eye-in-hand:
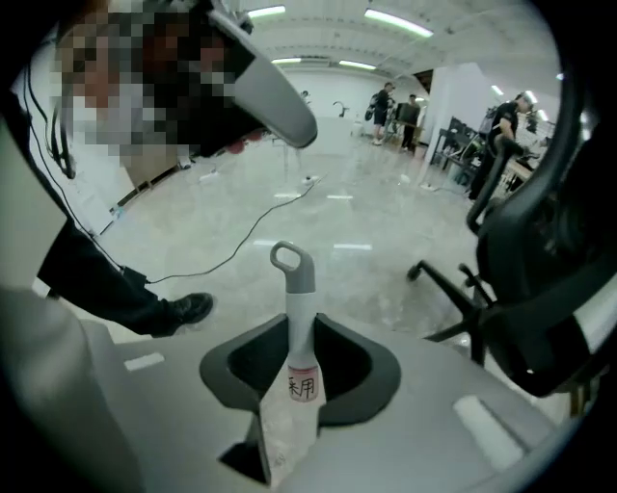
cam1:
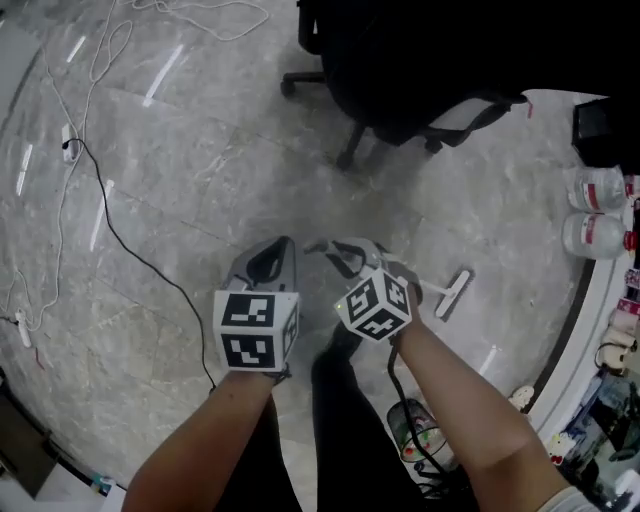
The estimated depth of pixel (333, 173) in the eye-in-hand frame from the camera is 152.1 cm.
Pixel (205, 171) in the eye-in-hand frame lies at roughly 169.5 cm from the camera.
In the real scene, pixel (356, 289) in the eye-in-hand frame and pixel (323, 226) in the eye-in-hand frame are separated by 42.3 cm, point to point.
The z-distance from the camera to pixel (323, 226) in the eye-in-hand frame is 87.1 cm.
